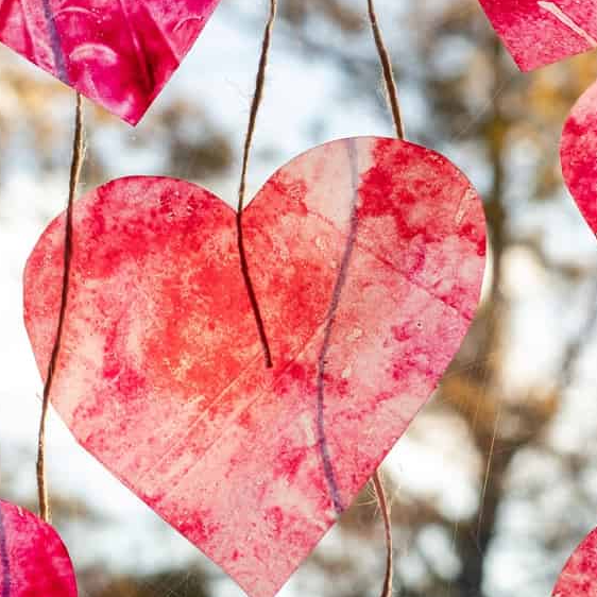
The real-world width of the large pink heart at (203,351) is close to 0.120 metres.
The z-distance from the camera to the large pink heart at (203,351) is 0.614 metres.
